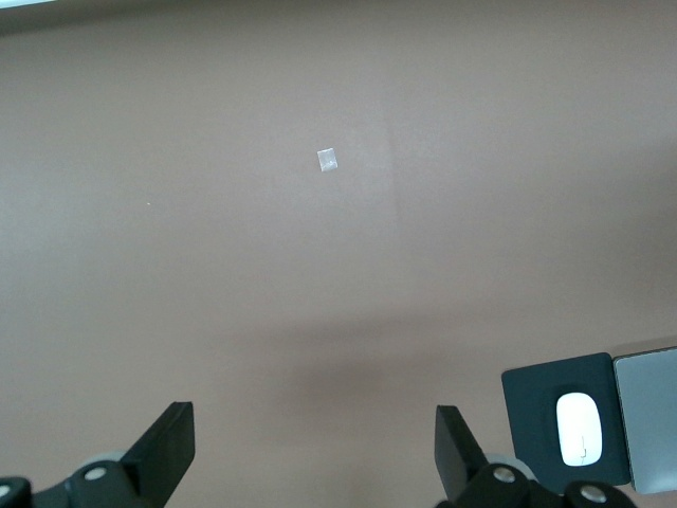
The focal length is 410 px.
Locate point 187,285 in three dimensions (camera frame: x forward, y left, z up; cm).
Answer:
(62.6, 23.6, -4.1)

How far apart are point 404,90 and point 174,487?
0.569m

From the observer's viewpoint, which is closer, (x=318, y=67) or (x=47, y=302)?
(x=318, y=67)

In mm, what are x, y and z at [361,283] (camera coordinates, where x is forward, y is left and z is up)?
(611, -29, -36)

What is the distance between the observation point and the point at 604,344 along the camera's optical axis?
0.597m

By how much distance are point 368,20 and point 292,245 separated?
1.111 ft

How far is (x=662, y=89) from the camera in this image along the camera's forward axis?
0.565 m

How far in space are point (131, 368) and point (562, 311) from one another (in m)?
0.662

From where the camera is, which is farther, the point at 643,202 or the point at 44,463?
the point at 44,463

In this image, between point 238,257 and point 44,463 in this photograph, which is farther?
point 44,463

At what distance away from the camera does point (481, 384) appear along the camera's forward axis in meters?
0.612

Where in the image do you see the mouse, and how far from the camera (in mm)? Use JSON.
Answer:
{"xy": [578, 428], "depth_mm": 593}

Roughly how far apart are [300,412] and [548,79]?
606 millimetres

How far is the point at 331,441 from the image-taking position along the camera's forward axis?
24.91 inches

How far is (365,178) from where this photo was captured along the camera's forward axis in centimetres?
59.8

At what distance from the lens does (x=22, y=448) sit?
2.174ft

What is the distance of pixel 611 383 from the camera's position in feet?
1.952

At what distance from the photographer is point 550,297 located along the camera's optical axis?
1.958 ft
